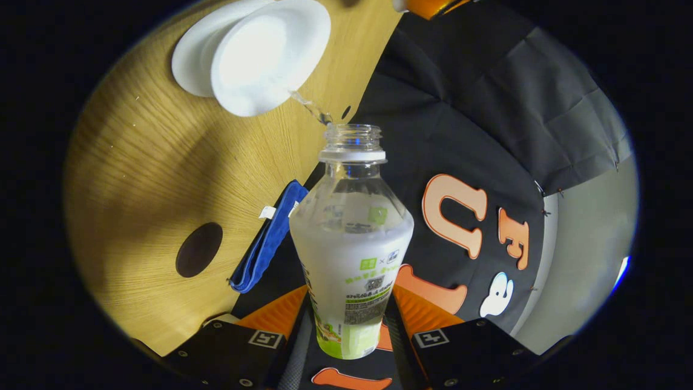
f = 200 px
Depth reading at point (396,313), in meters?

0.089 m

What's the range from the camera to point (427,249), in meters?

0.512 m

Please compare point (347,172) and point (390,108) and say which is nearer to the camera.

point (347,172)

Which one's nearer, point (358,118) or point (433,308)?

point (433,308)

Tell me the distance from the viewpoint to point (297,335). Answer in meters.

0.068 m

